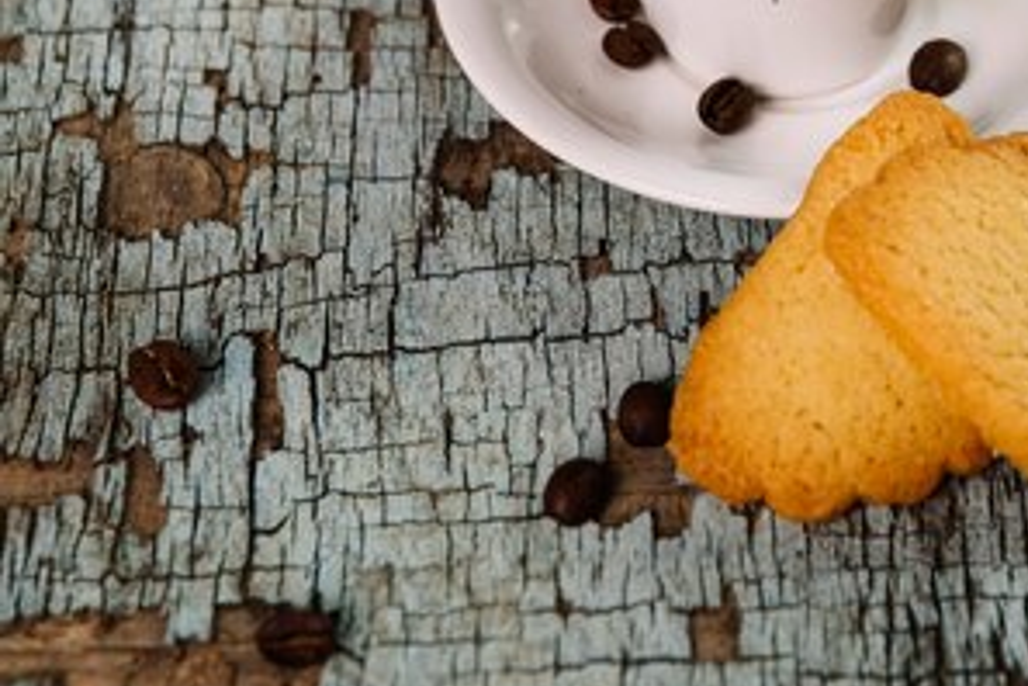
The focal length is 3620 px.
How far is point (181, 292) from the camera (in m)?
0.611
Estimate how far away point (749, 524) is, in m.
0.580
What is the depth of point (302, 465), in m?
0.586
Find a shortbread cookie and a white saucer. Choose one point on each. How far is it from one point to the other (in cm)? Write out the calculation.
Shortbread cookie: pixel (822, 362), depth ~ 57.1 cm
White saucer: pixel (648, 119), depth ~ 62.6 cm
Difference across the image ~ 4.4 cm
Depth difference = 62.6 - 57.1 = 5.5 cm
Straight-line distance = sqrt(difference across the image**2 + depth difference**2) = sqrt(4.4**2 + 5.5**2) = 7.0 cm
